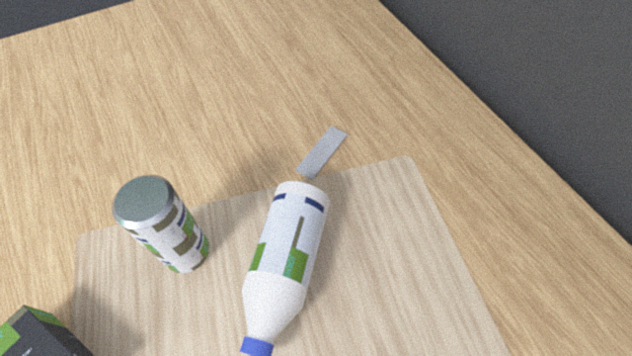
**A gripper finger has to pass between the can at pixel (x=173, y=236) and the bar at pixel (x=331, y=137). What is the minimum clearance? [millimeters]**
139 millimeters

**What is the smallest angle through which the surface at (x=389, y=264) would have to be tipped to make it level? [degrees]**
0°

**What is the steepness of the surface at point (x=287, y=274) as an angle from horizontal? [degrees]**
24°

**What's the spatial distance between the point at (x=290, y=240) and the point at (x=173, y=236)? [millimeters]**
111 millimeters

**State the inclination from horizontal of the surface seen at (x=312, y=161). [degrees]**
0°

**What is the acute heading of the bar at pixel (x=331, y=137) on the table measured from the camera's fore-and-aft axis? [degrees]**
33°

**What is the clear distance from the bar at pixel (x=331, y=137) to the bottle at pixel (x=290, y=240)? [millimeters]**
41 millimeters

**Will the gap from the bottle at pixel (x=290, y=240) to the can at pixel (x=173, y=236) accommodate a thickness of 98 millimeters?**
nope

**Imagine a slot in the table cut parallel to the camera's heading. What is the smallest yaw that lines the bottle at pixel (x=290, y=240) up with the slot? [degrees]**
14°

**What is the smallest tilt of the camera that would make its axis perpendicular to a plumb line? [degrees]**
59°

